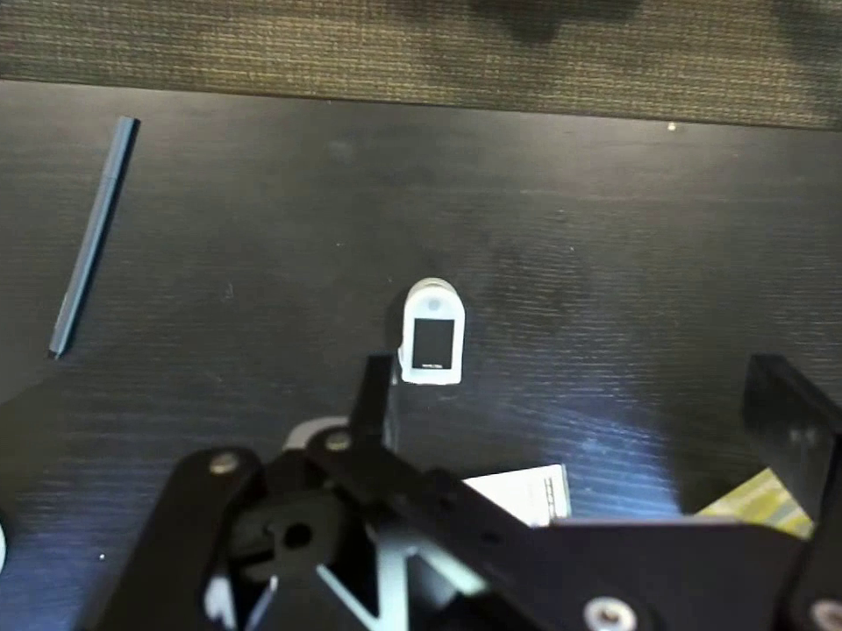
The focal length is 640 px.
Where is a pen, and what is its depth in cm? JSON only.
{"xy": [95, 237], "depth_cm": 39.1}
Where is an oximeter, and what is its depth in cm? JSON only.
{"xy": [432, 333], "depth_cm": 37.4}
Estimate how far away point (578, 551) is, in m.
0.086
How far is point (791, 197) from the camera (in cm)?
41.0
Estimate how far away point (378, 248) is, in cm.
40.3
